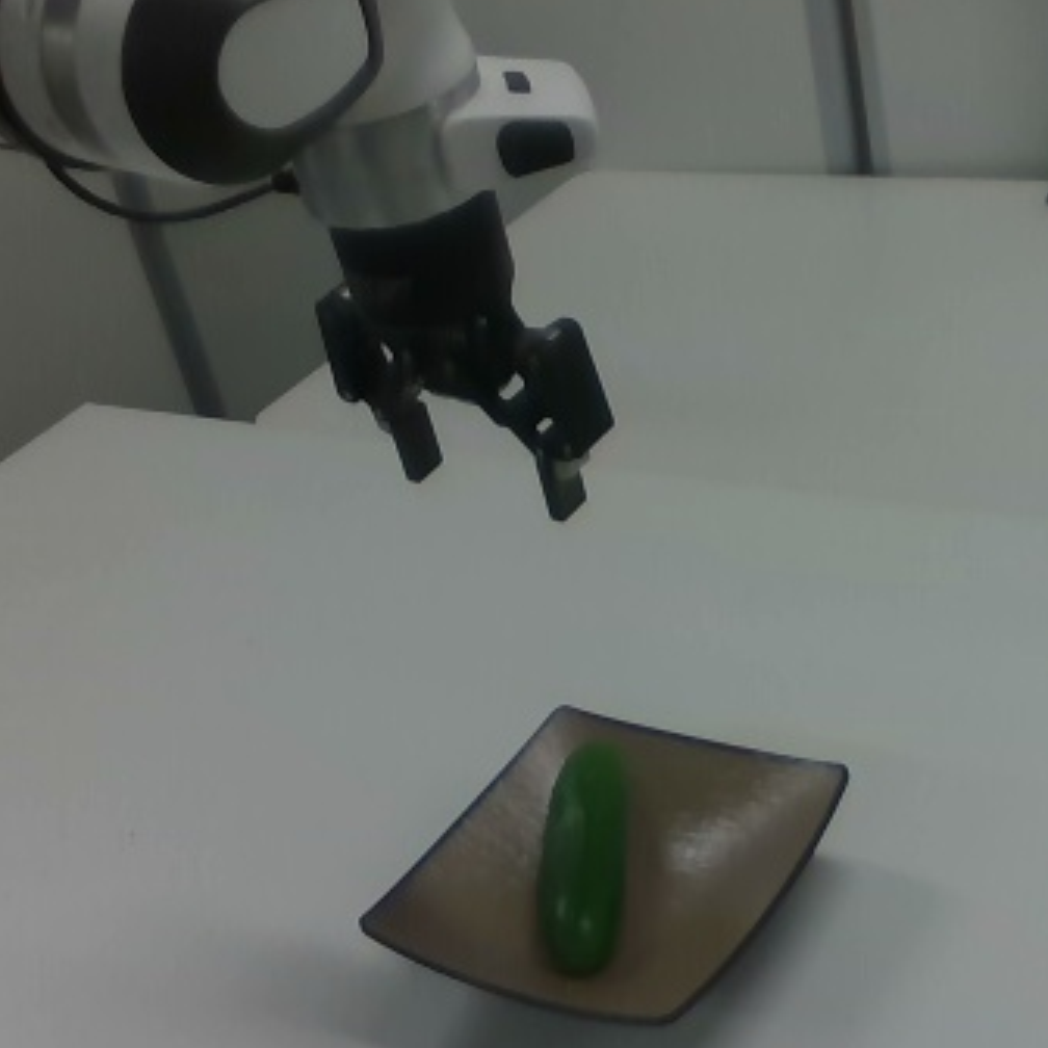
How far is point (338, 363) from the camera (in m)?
0.915
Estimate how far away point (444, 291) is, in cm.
81.9
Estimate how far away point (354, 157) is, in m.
0.771
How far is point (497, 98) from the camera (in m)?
0.788
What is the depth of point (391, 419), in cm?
92.9
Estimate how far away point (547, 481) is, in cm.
88.3
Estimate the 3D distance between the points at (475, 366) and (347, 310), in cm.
8.1
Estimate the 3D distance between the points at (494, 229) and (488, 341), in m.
0.050
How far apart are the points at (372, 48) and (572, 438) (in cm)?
20.0
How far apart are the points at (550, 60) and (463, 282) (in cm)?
10.6
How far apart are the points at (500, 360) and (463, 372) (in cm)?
1.9
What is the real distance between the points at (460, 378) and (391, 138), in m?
0.127
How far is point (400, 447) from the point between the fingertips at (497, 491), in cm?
5.3
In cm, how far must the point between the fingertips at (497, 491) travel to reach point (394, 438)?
5.7
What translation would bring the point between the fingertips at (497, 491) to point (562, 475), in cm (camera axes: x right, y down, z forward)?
3.6, -0.5, -4.9
